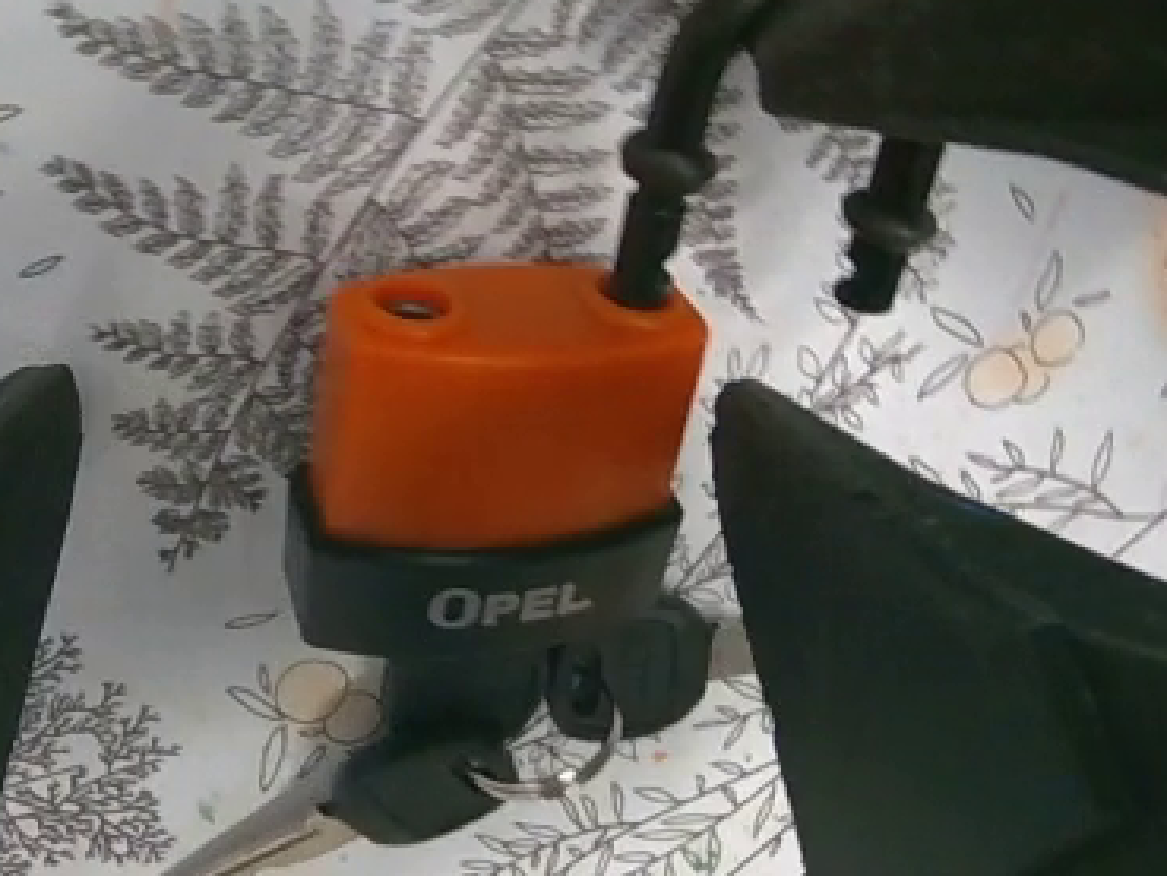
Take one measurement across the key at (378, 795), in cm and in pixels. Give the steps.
Physical span ≈ 4.4 cm
Opposite edges: (206, 842), (509, 761)
Span in the image = √((509 - 206)² + (842 - 761)²) = 314 px
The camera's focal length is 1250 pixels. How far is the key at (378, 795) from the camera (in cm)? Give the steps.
Depth = focal length × physical span / span in the image = 1250 × 4.4 / 314 = 17.5 cm
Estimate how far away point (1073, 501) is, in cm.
18.2
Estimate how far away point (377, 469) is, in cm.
13.3
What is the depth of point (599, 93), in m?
0.154
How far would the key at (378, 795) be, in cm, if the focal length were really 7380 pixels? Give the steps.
Depth = focal length × physical span / span in the image = 7380 × 4.4 / 314 = 103.4 cm
